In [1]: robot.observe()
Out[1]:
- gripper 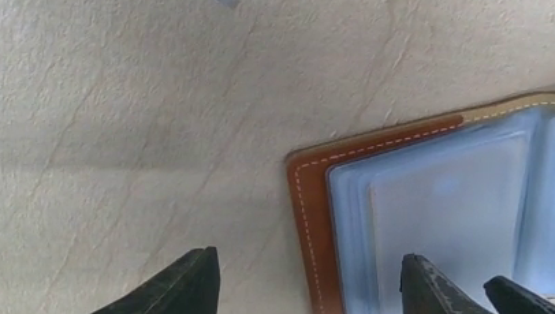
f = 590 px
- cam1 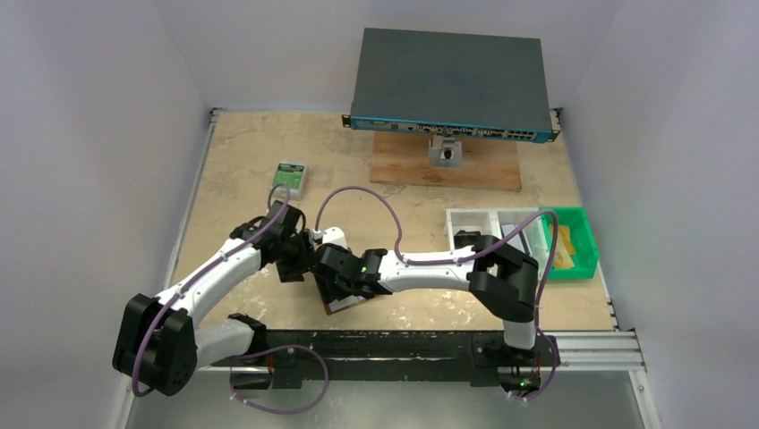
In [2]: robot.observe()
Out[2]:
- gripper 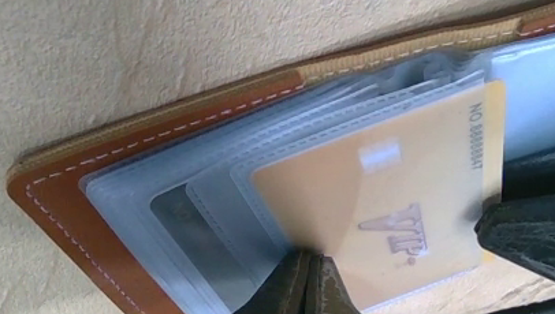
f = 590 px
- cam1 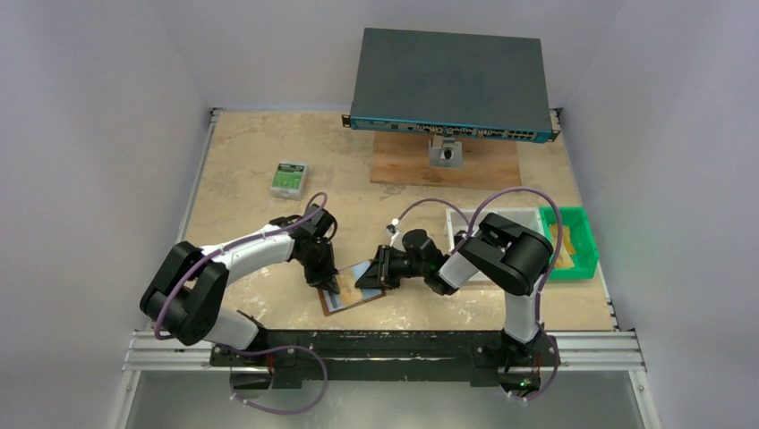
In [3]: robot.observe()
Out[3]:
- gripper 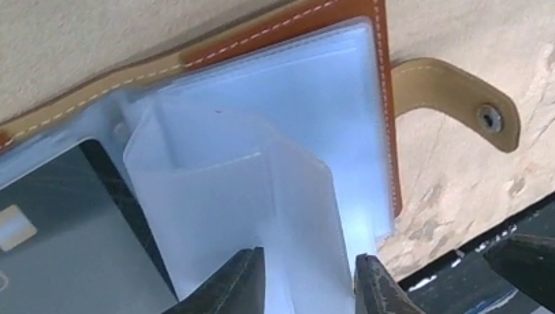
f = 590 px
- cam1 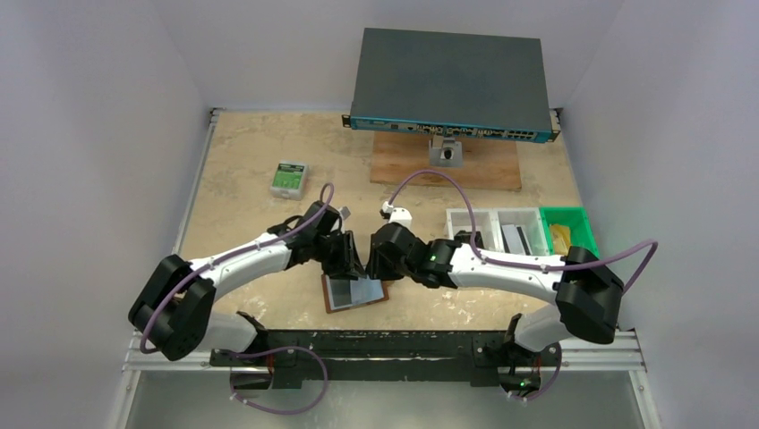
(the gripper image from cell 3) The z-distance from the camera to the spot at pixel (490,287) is 34.4 cm.
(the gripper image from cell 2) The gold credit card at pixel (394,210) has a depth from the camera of 14.2 cm.
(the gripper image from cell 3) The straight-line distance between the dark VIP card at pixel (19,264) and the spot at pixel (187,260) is 4.0 cm.
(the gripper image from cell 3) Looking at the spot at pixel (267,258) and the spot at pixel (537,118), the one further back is the spot at pixel (537,118).
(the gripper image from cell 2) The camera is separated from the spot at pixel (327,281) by 11.9 cm.
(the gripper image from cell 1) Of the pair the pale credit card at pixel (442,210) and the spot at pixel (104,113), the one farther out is the pale credit card at pixel (442,210).
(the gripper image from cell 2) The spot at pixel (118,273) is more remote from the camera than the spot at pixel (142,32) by 3.7 cm.
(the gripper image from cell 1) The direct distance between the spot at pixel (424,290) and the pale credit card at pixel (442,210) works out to 8.1 cm.
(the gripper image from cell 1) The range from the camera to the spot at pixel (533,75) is 18.0 cm.
